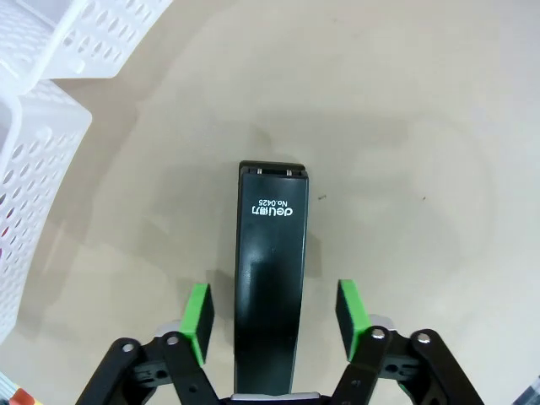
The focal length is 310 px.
**Question:** I'm wondering how far the black stapler at [270, 278] is from pixel [69, 246]. Answer in centimeters. Just the number.
**Answer:** 13.1

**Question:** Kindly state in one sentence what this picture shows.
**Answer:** The picture shows a gripper with green-tipped fingers positioned around a black stapler on a beige surface, with white perforated baskets to the left.

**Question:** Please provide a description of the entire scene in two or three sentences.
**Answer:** A black deli stapler lies on a plain beige surface, positioned between the two open fingers of a black gripper with green tips. White perforated plastic baskets occupy the upper left of the view. Small portions of other objects are visible at the lower left and lower right corners.

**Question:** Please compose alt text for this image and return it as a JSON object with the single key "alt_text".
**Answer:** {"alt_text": "Overhead view of a black deli stapler between the open green-tipped fingers of a black gripper, with white perforated baskets at the left on a beige surface."}

**Question:** How far apart, point to point, are pixel [474, 93] and pixel [288, 22] (centimeters)? Just the number.
**Answer:** 11.4

**Question:** How far does the camera sit from the black stapler at [270, 278] (centimeters)? Just the number.
**Answer:** 12.1

